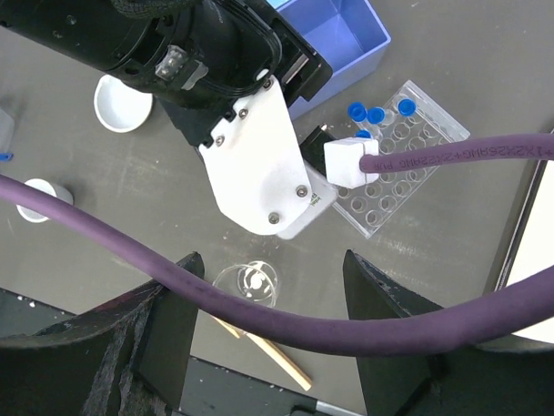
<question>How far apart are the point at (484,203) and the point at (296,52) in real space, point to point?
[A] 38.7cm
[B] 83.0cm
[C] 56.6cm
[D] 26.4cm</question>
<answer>D</answer>
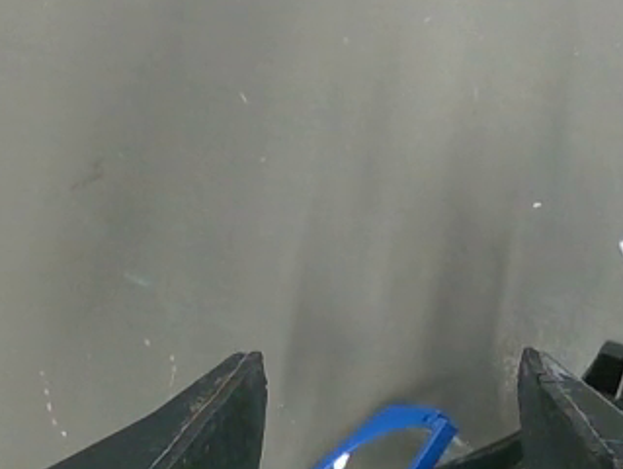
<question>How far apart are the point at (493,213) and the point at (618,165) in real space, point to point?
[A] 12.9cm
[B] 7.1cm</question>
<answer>B</answer>
